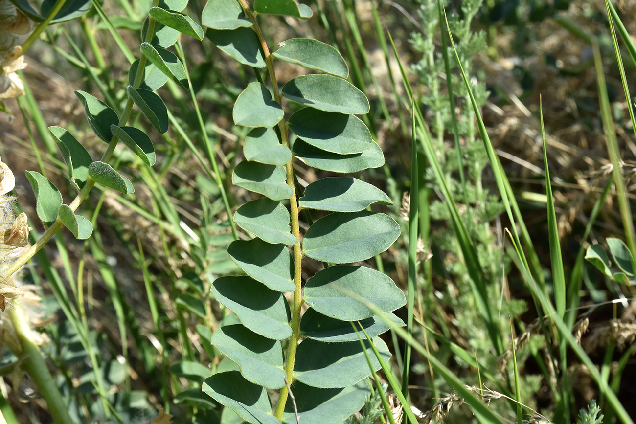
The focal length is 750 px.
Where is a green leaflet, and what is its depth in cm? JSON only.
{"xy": [349, 290], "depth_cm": 20.7}
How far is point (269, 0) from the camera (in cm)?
20.6
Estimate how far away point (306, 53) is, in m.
0.212
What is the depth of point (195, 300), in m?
0.280
